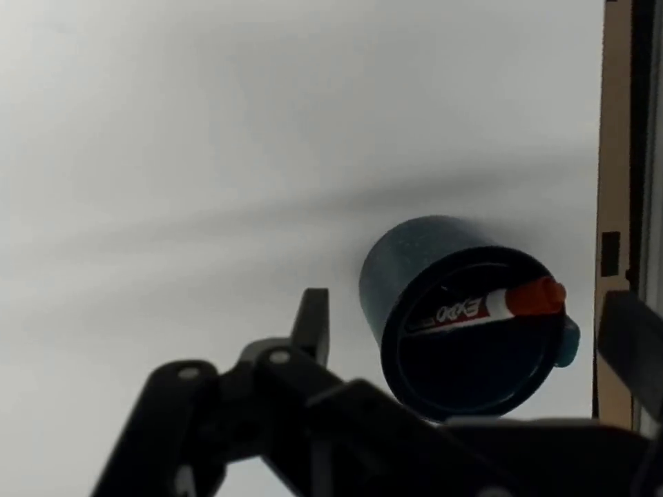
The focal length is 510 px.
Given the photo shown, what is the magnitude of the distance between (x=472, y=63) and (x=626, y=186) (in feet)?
3.562

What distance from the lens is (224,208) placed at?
1.030 ft

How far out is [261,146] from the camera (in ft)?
1.004

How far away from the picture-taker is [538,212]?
342 millimetres

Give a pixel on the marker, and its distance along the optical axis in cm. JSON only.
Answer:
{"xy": [498, 305], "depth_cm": 26.0}

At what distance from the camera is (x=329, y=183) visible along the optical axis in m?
0.318

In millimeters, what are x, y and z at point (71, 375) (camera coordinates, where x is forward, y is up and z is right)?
(332, -81, -163)

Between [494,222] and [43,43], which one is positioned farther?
[494,222]

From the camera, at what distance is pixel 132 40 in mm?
282

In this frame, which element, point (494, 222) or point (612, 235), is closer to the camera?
point (494, 222)

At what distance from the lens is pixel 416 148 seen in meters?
0.318

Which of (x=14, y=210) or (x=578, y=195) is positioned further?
(x=578, y=195)

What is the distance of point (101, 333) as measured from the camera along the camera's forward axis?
32.7 cm

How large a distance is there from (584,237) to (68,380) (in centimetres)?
36.0

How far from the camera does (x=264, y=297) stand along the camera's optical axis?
33.4 centimetres

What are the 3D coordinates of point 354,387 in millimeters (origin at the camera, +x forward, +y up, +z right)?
(96, -27, 4)

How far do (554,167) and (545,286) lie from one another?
0.126 metres

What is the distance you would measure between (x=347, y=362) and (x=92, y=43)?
0.807 ft
